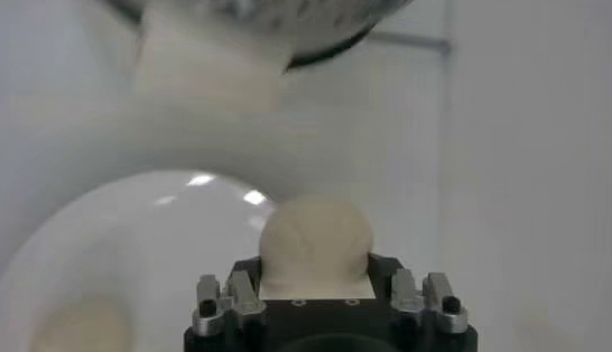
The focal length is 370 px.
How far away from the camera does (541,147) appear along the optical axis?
405 mm

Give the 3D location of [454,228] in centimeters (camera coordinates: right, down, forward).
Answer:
(20.1, 7.0, 50.0)

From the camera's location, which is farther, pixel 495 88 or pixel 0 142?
pixel 495 88

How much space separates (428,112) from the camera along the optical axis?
1.707 ft

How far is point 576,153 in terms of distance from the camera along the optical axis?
14.67 inches

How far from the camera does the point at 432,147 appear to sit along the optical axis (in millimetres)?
518

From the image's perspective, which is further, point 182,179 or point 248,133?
point 248,133

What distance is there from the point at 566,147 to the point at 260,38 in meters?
0.342

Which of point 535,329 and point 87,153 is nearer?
point 87,153

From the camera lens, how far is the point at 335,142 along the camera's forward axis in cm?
46.0

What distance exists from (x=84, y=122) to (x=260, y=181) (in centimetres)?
18.5

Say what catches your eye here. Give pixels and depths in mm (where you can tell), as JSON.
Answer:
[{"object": "plate", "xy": [84, 259], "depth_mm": 337}, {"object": "bun", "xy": [314, 240]}]

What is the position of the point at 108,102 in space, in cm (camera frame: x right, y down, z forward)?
(-19.6, -7.3, 36.2)

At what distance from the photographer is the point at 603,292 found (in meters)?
0.339

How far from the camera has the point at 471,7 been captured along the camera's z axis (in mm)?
521

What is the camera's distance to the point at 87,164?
0.351 metres

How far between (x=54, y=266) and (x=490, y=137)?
493mm

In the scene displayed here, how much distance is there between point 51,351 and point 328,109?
376 mm
